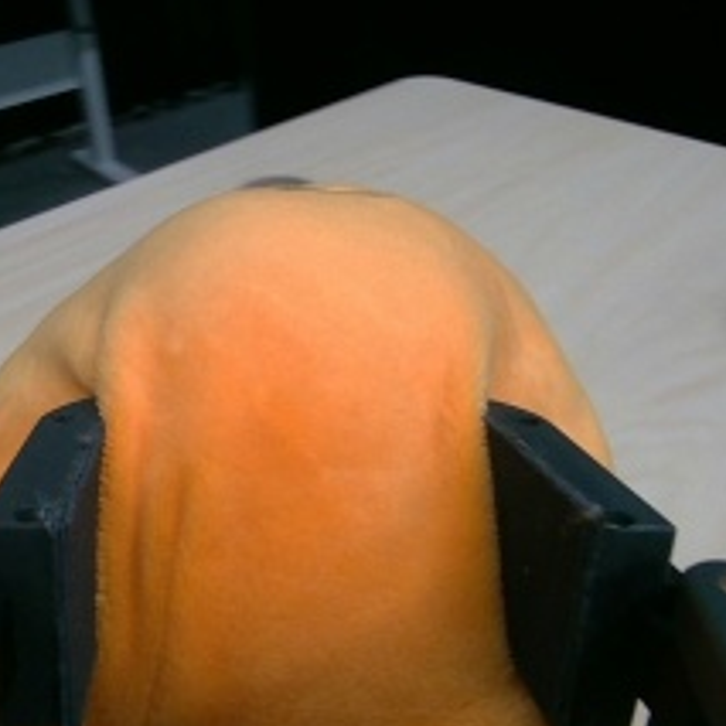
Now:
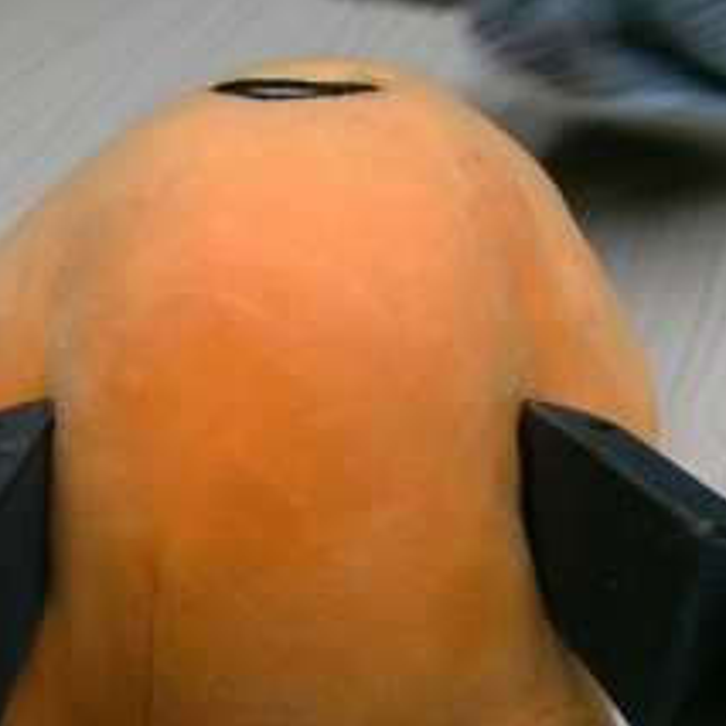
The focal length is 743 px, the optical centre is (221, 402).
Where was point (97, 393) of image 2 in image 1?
moved
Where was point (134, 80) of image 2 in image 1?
[587, 235]
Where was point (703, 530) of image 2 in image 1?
on the gripper
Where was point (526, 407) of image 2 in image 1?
on the gripper
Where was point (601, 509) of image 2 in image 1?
on the gripper
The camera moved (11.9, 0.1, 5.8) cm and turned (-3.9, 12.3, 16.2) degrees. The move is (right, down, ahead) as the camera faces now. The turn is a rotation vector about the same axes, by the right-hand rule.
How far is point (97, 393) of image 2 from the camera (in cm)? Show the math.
In image 1: it moved, so can't triangulate
Depth by eye ~ 8.4 cm
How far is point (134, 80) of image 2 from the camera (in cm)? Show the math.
In image 1: (587, 235)
Lens distortion: small
Without the rotation = (587, 235) rotated by (3.9, -12.3, -16.2) degrees = (349, 125)
Disparity in x = 349 - 134 = 215 px
Pixels from centre = 349 - 221 = 128 px
Depth = (focal length * move right - pixels from centre * move ahead) / disparity = (743 * 11.9 - 128 * 5.8) / 215 = (8841.7 - 742.4) / 215 = 8099.3 / 215 = 37.7 cm
